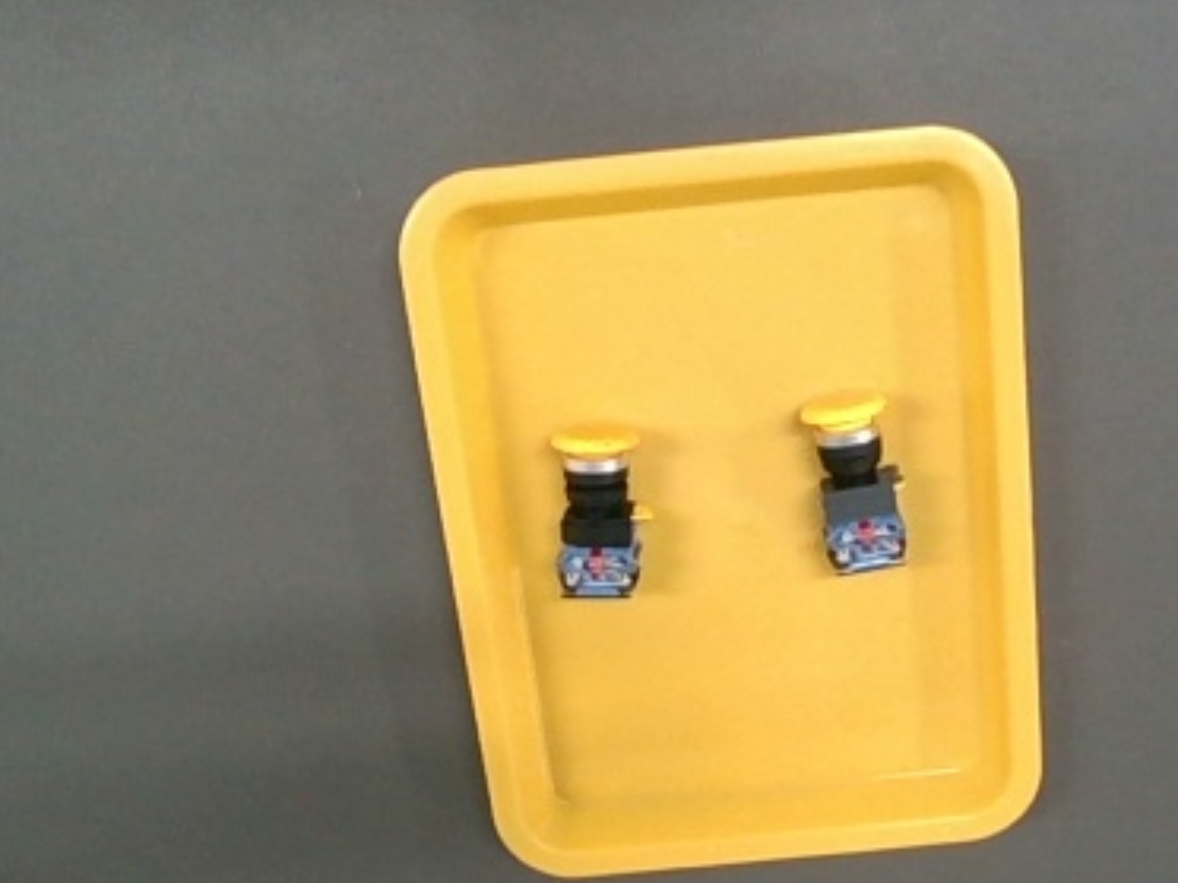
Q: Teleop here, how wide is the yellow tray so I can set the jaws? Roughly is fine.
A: It measures about 263 mm.
